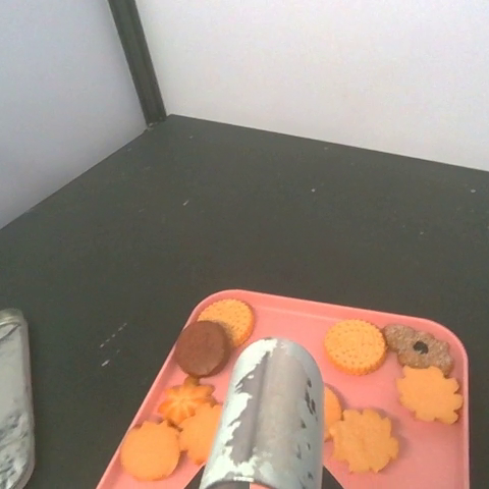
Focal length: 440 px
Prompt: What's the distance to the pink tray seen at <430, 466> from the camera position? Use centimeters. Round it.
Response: ~27 cm.

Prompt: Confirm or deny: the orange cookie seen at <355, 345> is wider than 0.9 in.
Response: Yes.

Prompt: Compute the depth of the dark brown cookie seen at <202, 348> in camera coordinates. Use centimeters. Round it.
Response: ~34 cm.

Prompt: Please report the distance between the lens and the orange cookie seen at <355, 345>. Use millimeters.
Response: ~336 mm.

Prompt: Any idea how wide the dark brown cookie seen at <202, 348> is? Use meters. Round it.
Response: ~0.04 m.

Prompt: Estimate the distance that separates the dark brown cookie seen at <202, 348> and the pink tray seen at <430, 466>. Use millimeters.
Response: ~174 mm.

